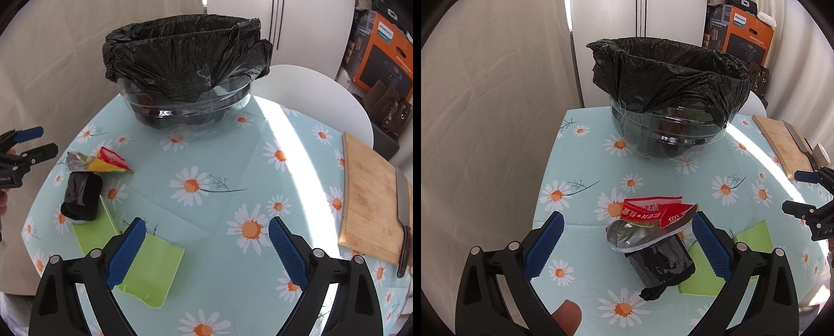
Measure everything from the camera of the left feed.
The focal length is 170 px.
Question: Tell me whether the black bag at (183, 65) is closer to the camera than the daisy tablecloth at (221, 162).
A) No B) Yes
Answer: B

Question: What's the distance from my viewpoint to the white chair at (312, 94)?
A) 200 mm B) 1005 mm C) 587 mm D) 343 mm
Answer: D

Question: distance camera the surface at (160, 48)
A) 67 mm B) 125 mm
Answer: B

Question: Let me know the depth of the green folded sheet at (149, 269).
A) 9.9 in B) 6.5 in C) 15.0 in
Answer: B

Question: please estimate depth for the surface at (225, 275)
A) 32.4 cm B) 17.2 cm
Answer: B

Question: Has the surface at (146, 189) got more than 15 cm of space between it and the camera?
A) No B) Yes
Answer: B

